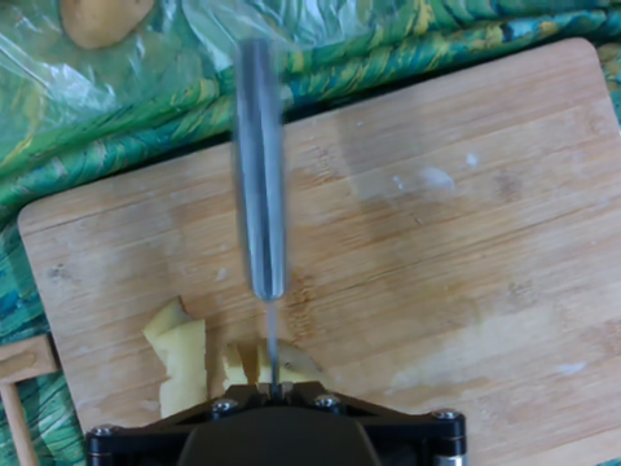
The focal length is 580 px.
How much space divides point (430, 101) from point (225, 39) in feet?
0.431

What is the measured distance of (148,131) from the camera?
26.5cm

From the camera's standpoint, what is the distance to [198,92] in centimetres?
29.0

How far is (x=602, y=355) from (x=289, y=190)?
0.215 m

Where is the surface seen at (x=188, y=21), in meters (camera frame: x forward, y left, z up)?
(0.290, 0.073, 0.130)

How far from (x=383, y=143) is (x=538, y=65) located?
0.343 feet

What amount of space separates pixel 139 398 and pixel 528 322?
0.769 ft

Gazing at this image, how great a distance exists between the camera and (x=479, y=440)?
28.2cm

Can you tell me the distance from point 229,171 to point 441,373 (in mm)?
175

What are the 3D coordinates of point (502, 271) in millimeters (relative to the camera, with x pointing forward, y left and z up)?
(281, -120, -23)

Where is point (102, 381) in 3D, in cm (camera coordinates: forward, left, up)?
(27.3, 11.5, -8.4)

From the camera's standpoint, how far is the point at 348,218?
278 mm

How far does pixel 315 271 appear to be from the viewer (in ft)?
0.912

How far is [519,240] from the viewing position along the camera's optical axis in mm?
281

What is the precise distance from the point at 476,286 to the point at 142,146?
0.692 feet

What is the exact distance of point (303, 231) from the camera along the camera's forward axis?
0.911 ft

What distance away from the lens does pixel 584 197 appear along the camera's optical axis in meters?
0.283

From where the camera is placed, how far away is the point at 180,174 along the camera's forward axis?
0.274m
